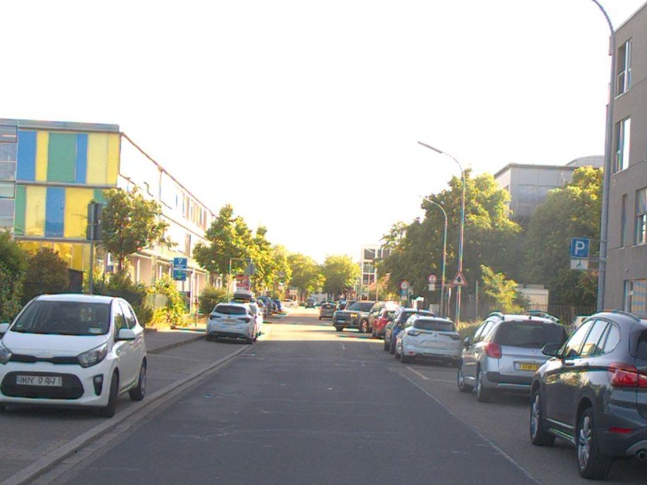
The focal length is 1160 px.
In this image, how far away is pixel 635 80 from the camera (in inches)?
2164

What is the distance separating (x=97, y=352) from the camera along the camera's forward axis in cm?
1475

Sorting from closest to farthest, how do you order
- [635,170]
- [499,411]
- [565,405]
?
[565,405] → [499,411] → [635,170]

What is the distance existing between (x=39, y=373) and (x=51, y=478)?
4208 mm

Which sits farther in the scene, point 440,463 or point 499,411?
point 499,411

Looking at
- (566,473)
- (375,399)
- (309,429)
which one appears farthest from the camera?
(375,399)

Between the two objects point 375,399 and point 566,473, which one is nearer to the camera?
point 566,473

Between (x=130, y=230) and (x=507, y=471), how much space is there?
191ft

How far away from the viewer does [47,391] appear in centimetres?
1444

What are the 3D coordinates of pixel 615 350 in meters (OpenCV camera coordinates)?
(2.85, 1.00, 11.26)

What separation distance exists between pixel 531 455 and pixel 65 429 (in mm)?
5381

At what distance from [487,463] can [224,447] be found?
2872 mm

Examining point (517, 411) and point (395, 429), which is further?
point (517, 411)

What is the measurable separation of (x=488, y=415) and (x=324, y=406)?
2486mm

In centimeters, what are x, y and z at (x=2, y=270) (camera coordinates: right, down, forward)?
(-656, 54, 2386)

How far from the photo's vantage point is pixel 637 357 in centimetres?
1071

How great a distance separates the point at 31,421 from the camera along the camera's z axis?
14169mm

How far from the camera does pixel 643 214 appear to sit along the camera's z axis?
53.2m

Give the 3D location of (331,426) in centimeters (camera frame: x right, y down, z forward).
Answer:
(10, 227, 1497)

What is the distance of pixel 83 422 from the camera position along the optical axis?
1429 cm

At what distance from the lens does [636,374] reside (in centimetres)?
1068

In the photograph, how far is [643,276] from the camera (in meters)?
52.0

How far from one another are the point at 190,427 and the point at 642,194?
41997mm
